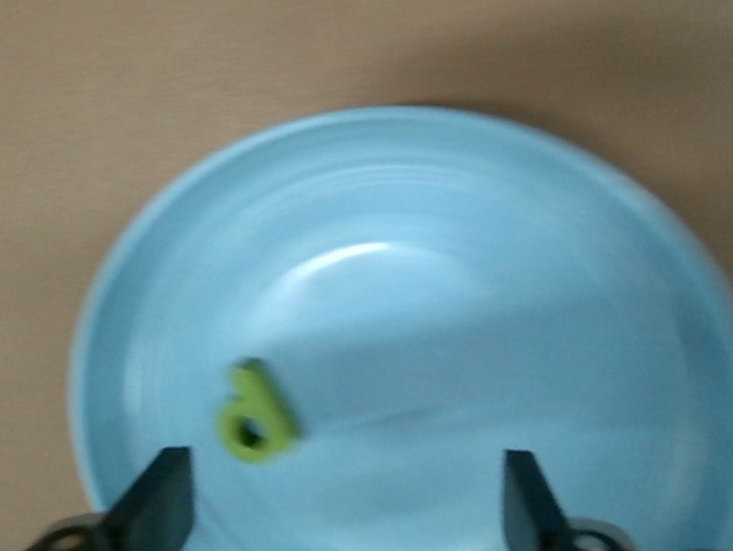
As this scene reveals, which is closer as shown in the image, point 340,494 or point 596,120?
point 596,120

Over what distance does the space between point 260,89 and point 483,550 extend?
166 millimetres

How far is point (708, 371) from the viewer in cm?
16.2

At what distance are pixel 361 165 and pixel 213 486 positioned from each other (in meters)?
0.123

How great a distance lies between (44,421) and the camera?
224 mm

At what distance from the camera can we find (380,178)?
0.173m

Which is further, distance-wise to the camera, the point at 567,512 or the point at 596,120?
the point at 567,512

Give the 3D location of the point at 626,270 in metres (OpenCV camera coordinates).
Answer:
(0.073, -0.002, 0.166)

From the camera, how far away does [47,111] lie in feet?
0.631

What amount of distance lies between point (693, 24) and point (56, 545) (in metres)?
0.190

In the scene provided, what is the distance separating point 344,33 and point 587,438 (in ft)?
0.469

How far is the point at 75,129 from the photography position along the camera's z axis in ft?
0.631

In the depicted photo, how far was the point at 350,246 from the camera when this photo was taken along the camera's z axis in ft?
0.601

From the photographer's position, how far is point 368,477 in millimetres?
203

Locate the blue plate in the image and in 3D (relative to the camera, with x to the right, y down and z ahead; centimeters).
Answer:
(505, 287), at (4.1, 0.3, 17.9)

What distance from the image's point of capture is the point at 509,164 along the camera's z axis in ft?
0.520

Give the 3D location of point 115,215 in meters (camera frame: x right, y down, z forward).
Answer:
(-0.082, -0.020, 0.198)

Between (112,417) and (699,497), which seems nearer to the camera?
(699,497)
